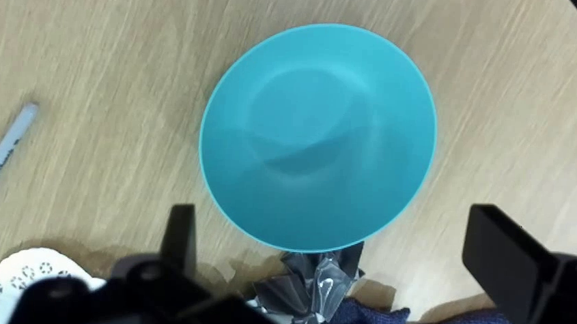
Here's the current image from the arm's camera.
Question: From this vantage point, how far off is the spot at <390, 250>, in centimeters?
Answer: Estimated at 50.1 cm.

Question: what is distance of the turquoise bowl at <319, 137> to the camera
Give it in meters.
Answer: Roughly 0.439 m from the viewpoint.

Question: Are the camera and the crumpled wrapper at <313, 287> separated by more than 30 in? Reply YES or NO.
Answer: NO

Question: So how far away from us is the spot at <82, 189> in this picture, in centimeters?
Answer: Around 39.8 cm.

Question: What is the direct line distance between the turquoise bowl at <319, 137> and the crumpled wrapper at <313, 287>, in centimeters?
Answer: Close to 13.6 cm.

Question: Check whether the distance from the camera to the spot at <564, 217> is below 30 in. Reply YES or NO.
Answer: YES

